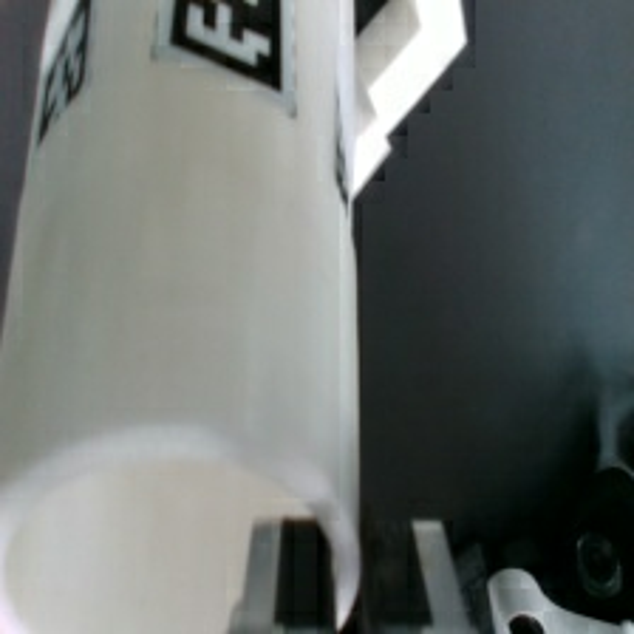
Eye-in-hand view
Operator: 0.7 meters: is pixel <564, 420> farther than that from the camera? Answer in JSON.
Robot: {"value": false}
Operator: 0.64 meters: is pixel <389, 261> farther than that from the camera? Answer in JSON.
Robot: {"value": false}
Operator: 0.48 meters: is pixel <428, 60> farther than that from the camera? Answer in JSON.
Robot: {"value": false}
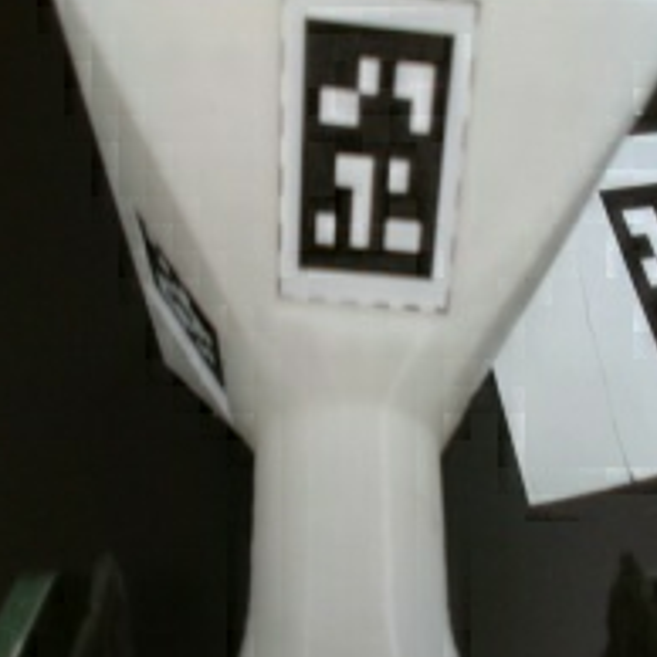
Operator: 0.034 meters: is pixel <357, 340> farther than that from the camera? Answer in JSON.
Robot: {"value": true}
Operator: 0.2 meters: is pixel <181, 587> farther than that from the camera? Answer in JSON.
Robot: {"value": false}
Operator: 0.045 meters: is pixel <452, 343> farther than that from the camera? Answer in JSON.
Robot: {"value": true}
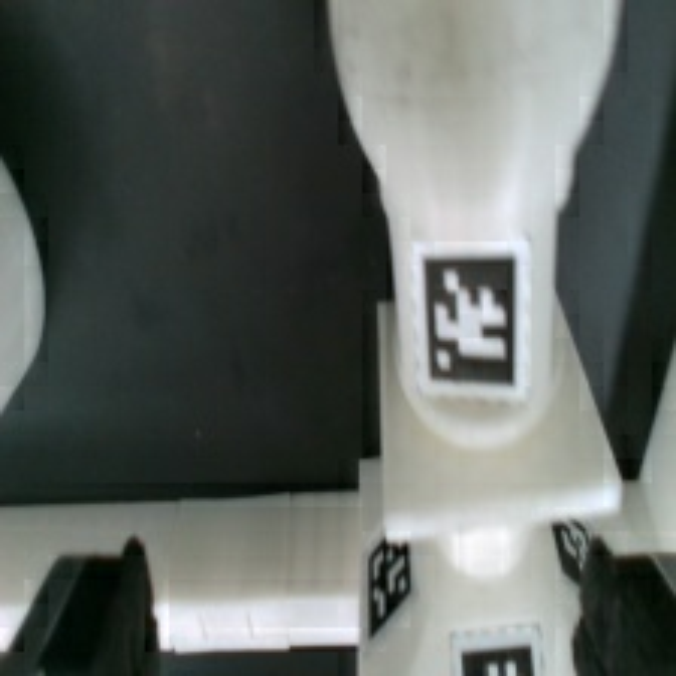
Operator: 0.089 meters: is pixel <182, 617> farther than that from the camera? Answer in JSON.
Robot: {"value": true}
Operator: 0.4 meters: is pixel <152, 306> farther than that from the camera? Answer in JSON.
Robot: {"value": false}
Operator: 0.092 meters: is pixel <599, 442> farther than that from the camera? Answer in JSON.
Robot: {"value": true}
